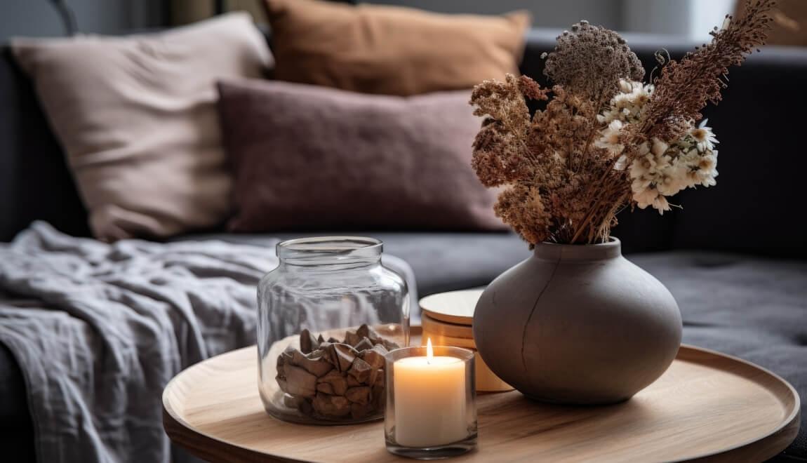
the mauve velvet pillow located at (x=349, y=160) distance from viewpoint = 8.6 ft.
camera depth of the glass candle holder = 4.2 ft.
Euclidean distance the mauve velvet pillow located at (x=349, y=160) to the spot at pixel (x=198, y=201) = 1.0 ft.
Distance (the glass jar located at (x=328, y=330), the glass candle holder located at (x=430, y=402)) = 0.7 ft.
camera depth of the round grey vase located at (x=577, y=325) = 4.4 ft.
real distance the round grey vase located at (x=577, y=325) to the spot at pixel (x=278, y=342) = 1.0 ft.
